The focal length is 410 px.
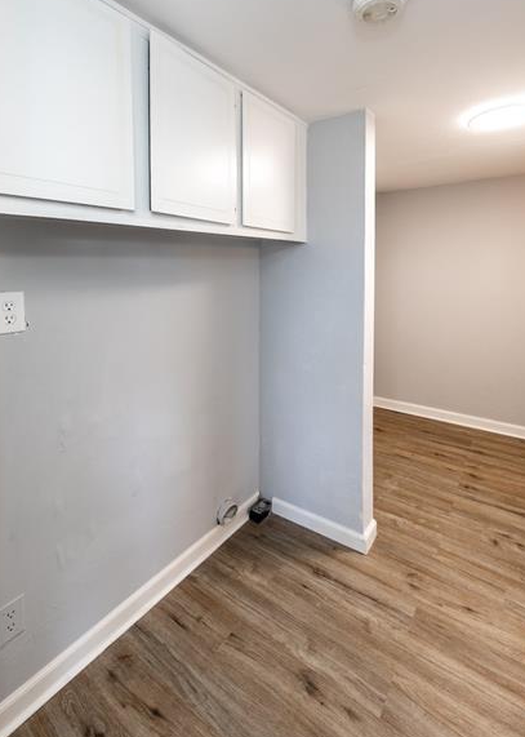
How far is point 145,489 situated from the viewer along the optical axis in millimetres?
1848

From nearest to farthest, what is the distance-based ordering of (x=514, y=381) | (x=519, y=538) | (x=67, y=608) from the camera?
(x=67, y=608)
(x=519, y=538)
(x=514, y=381)

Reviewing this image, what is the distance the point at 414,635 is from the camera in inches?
66.6

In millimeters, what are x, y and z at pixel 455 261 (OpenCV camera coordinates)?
(1842, -1013, 3886)

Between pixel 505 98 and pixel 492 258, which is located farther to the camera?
pixel 492 258

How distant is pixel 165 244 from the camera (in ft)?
6.01

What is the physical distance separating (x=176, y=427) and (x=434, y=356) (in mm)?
3053

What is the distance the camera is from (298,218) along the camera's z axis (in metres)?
2.15

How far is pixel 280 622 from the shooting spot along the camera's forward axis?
1772 mm

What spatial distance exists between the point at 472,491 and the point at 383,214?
9.29 feet

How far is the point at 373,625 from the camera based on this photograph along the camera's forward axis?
5.74ft

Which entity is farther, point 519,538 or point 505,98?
point 519,538

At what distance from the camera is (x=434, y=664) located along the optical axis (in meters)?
1.57

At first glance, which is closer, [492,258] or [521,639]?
[521,639]

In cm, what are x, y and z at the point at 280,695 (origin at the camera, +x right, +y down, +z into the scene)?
(7, 116, 146)

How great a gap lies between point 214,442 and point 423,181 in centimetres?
301

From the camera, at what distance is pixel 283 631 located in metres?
1.73

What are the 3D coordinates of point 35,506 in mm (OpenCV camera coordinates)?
(-774, 474, 1443)

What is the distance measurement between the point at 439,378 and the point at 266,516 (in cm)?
250

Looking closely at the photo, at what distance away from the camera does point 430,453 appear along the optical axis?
3.36m

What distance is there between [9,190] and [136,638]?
1688 millimetres

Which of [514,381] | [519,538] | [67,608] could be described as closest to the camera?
[67,608]

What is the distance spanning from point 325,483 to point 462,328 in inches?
96.1
